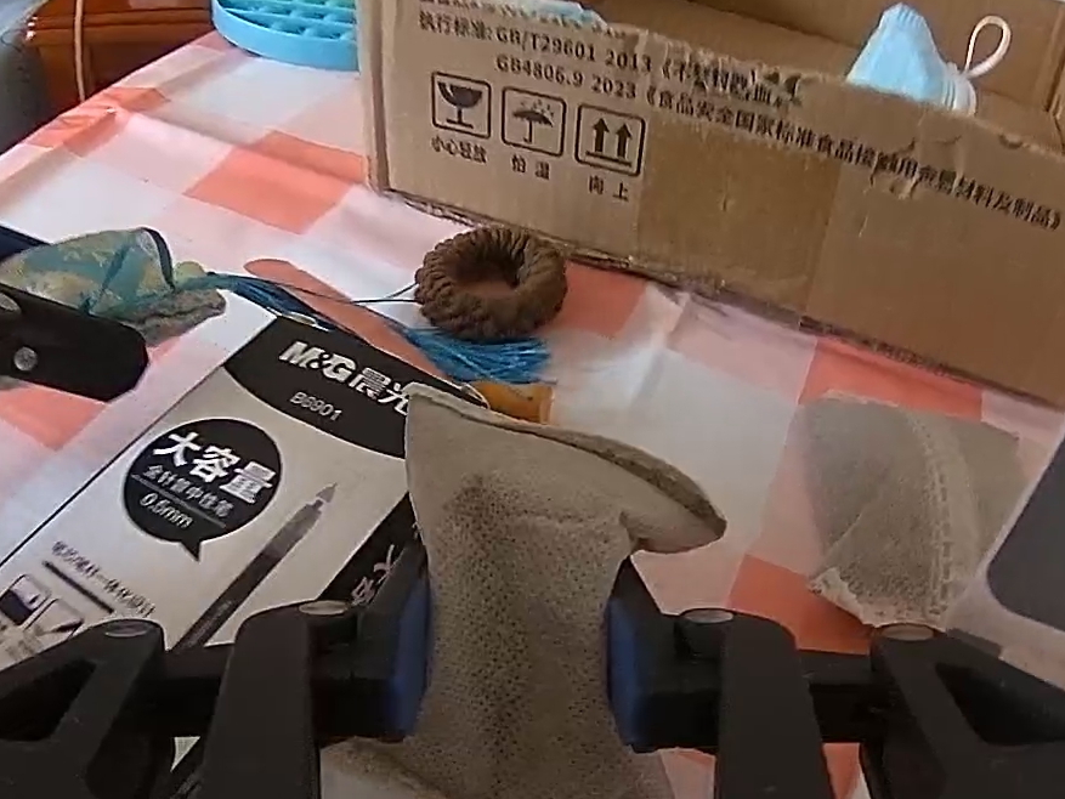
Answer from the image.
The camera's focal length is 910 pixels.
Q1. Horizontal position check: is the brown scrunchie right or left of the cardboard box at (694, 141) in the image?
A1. left

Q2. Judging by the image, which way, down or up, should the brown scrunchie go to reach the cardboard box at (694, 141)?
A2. up

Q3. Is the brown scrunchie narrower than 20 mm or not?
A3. no

